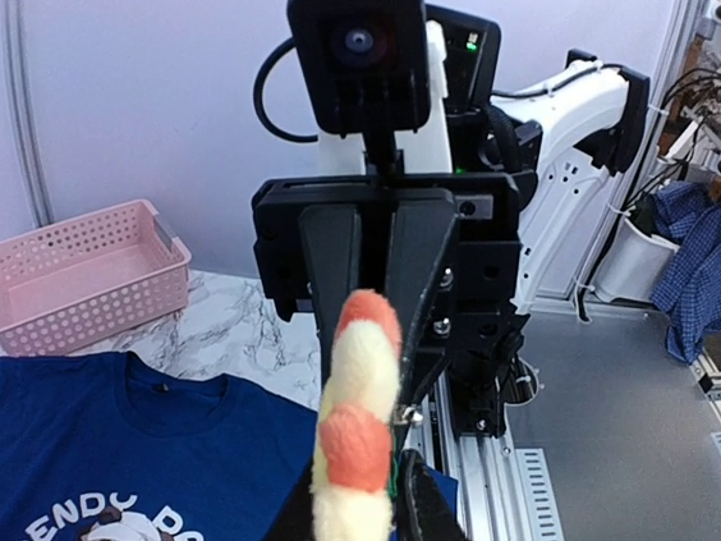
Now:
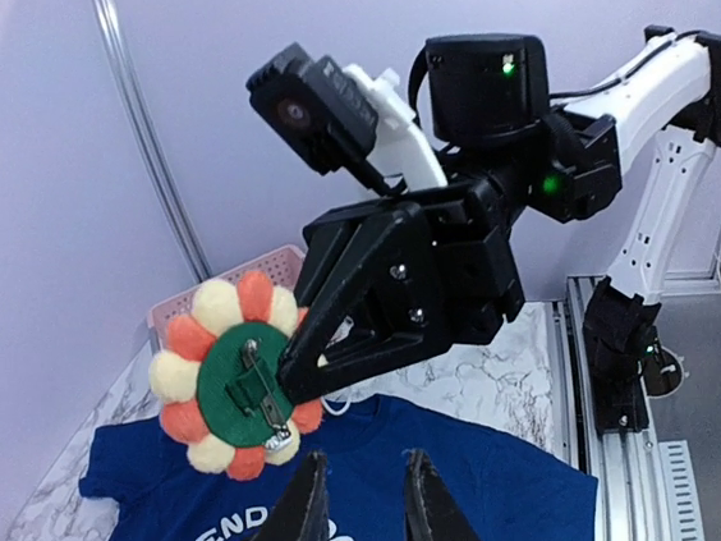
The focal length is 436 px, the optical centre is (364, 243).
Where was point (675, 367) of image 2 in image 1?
[530, 378]
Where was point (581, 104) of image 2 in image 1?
[507, 105]
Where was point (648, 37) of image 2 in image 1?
[571, 59]
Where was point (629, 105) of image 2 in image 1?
[554, 117]
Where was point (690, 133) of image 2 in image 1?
[589, 158]
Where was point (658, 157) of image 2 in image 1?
[552, 174]
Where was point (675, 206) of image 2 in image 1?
[562, 224]
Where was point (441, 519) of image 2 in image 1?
on the gripper
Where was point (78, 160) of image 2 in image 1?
out of view
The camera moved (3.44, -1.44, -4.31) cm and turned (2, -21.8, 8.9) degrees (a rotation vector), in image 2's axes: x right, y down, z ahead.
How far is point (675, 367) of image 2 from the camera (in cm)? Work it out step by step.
In image 1: (530, 378)
Lens distortion: too large to triangulate
Depth ≈ 48.1 cm
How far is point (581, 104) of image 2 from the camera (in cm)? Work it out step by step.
In image 1: (507, 105)
Lens distortion: too large to triangulate
Depth ≈ 29.2 cm
